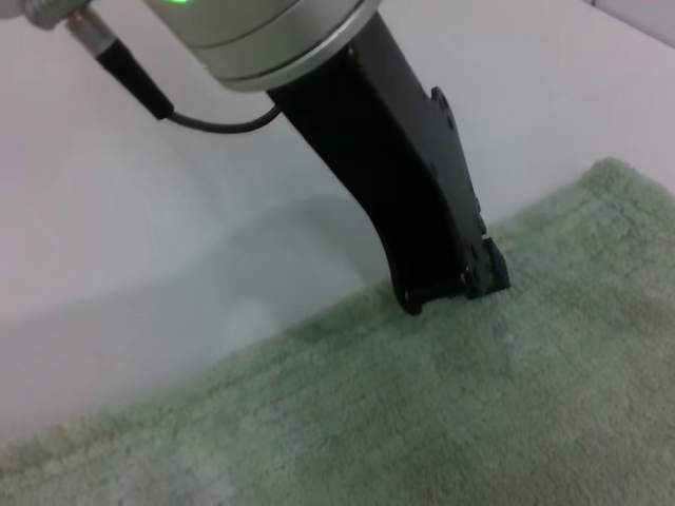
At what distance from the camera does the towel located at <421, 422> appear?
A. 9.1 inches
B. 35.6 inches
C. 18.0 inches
A
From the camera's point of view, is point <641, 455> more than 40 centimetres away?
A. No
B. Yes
A
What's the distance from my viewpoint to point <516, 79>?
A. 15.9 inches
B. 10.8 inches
A
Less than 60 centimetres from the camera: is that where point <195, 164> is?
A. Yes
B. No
A
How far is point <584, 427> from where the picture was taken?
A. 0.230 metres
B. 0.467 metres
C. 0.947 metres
A
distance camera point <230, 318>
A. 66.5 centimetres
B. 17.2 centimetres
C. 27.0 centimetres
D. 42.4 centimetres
C
